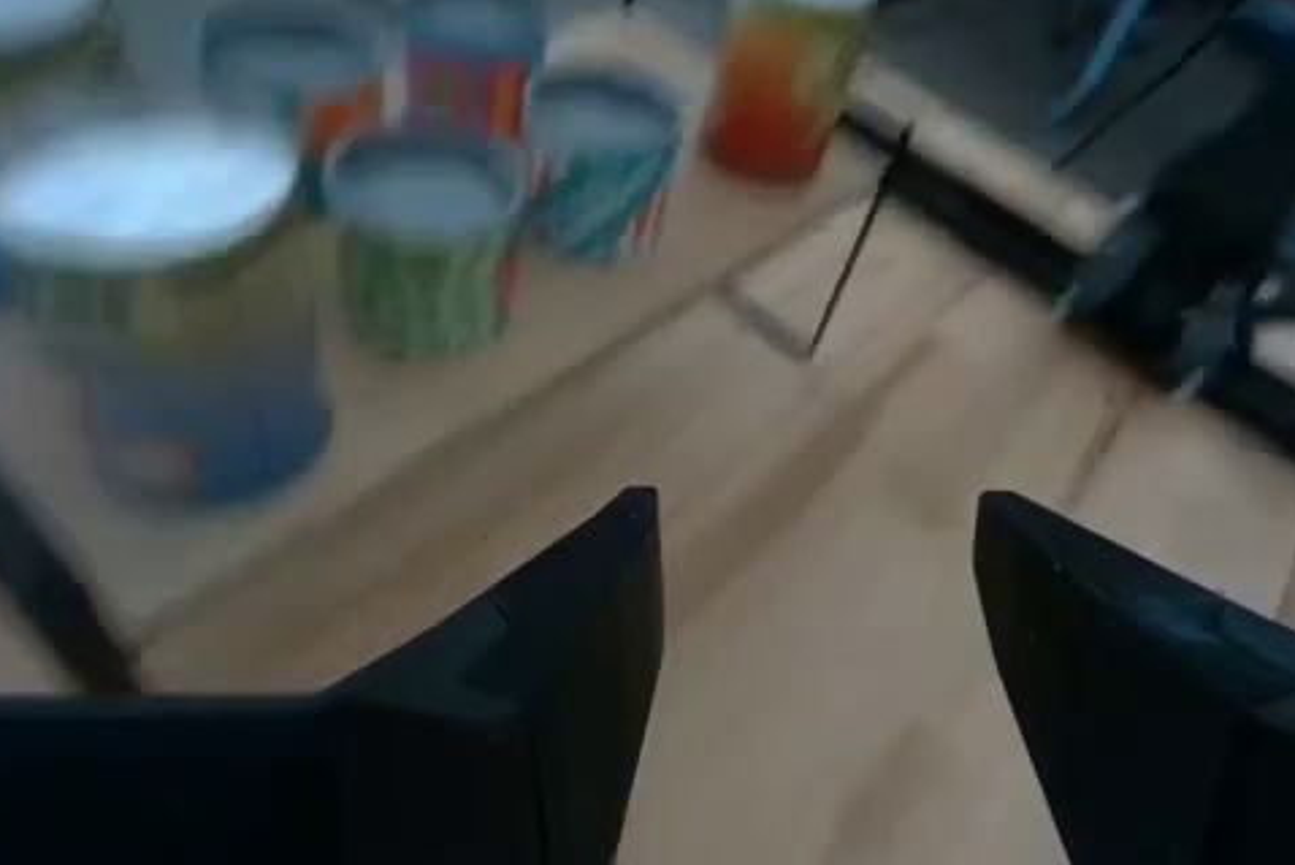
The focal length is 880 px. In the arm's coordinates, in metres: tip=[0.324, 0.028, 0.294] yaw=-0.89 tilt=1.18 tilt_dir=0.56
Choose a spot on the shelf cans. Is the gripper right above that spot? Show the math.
Shelf cans: at (423, 234)
Spot straight below the gripper: below the picture
Error right in the picture ≈ -0.090 m
Error up in the picture ≈ 0.162 m
Picture right, in the arm's axes = (cos(yaw), sin(yaw)) = (cos(-0.89), sin(-0.89)) = (0.629, -0.777)
Picture up, in the arm's axes = (-sin(yaw), cos(yaw)) = (0.777, 0.629)
Move = error right × picture right + error up × picture up = -0.090 × (0.629, -0.777) + 0.162 × (0.777, 0.629) = (0.069, 0.172) m
Target = tip + move = (0.324, 0.028) + (0.069, 0.172) = (0.393, 0.200) m
Distance to move = √(0.069² + 0.172²) = 0.185 m
Lined up (within 0.02 m)? 0.185 ≥ 0.02, so no
